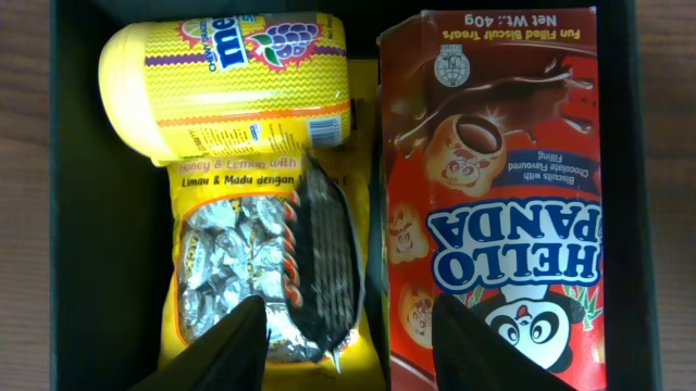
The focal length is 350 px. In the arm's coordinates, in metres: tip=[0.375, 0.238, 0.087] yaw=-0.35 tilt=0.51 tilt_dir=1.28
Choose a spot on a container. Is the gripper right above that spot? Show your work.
Container: pixel (110, 189)
Spot straight below the gripper: (348, 289)
Gap right in the picture ≈ -0.095 m
Gap up in the picture ≈ 0.039 m
Picture right, in the arm's axes = (cos(yaw), sin(yaw)) = (cos(-0.35), sin(-0.35)) = (0.939, -0.343)
Picture up, in the arm's axes = (-sin(yaw), cos(yaw)) = (0.343, 0.939)
Move = gap right · picture right + gap up · picture up = -0.095 · (0.939, -0.343) + 0.039 · (0.343, 0.939) = (-0.076, 0.069) m
New position = tip + move = (0.375, 0.238) + (-0.076, 0.069) = (0.299, 0.307) m
Distance to move = √((-0.076)² + 0.069²) = 0.103 m
Lined up (within 0.02 m)? 0.103 ≥ 0.02, so no
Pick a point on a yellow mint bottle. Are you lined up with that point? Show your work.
Yellow mint bottle: pixel (223, 86)
Spot straight below the gripper: (348, 289)
Gap right in the picture ≈ -0.045 m
Gap up in the picture ≈ 0.075 m
Picture right, in the arm's axes = (cos(yaw), sin(yaw)) = (cos(-0.35), sin(-0.35)) = (0.939, -0.343)
Picture up, in the arm's axes = (-sin(yaw), cos(yaw)) = (0.343, 0.939)
Move = gap right · picture right + gap up · picture up = -0.045 · (0.939, -0.343) + 0.075 · (0.343, 0.939) = (-0.017, 0.086) m
New position = tip + move = (0.375, 0.238) + (-0.017, 0.086) = (0.358, 0.324) m
Distance to move = √((-0.017)² + 0.086²) = 0.088 m
Lined up (within 0.02 m)? 0.088 ≥ 0.02, so no
